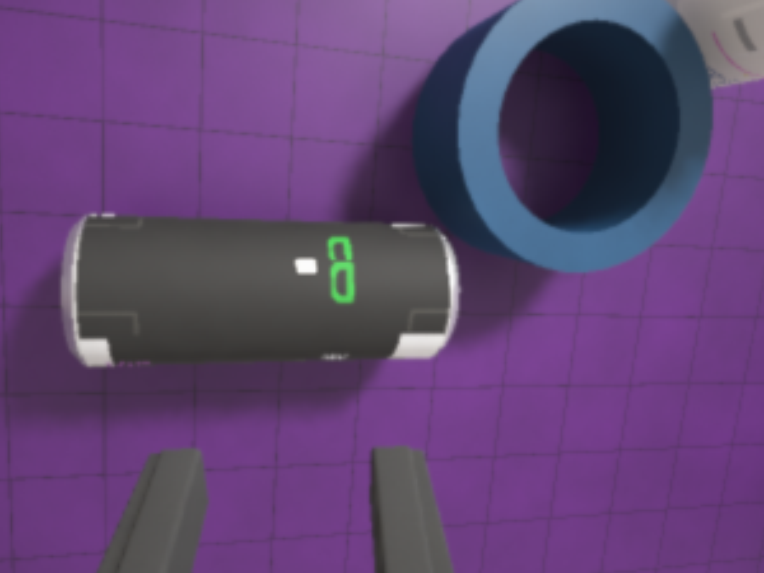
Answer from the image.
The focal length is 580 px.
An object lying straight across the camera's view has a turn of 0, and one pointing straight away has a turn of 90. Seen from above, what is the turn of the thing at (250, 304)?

approx. 3°

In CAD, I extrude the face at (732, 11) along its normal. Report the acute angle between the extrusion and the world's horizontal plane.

approx. 0°

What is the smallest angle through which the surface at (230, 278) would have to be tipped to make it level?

approx. 19°

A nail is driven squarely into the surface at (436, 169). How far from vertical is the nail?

approx. 90°

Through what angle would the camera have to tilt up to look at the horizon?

approx. 70°

